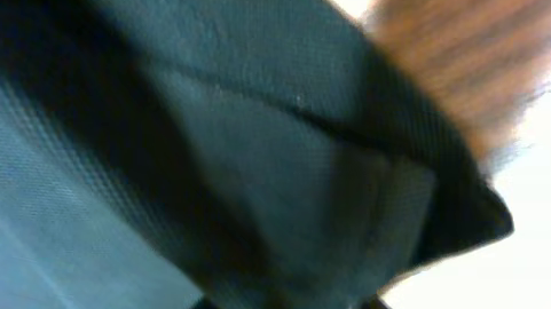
the surface at 536,291 distance from viewpoint ... 75 millimeters.
the surface at 530,28 to the surface at 527,163 straight line ... 23 millimeters.
closer one (the surface at 431,41, the surface at 431,295) ... The surface at 431,41.
the surface at 527,163 range from camera ... 60 millimeters.
the surface at 470,70 depth (from camera) ... 53 millimeters.
the surface at 530,28 depth ... 48 millimeters.
